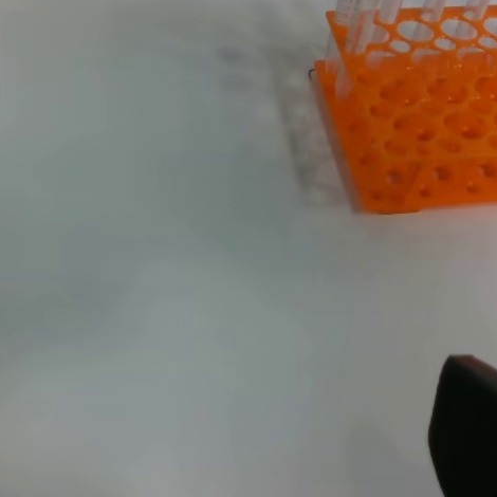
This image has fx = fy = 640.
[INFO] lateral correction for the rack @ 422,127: right
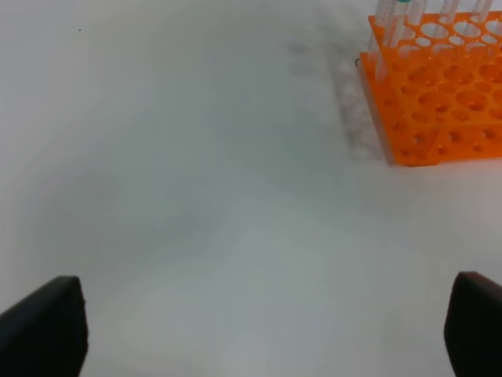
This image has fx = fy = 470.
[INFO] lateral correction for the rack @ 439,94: right
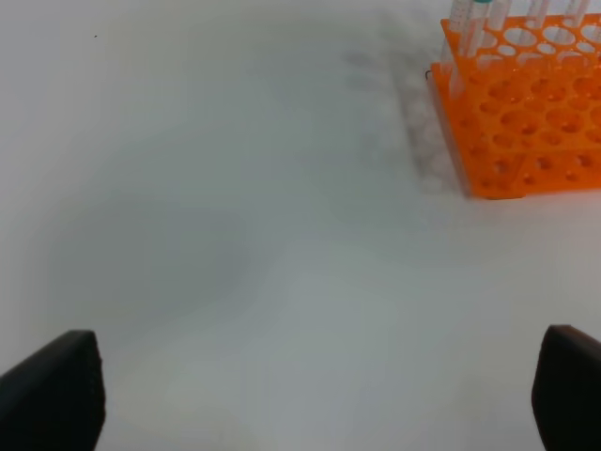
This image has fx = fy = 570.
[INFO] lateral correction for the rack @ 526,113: right
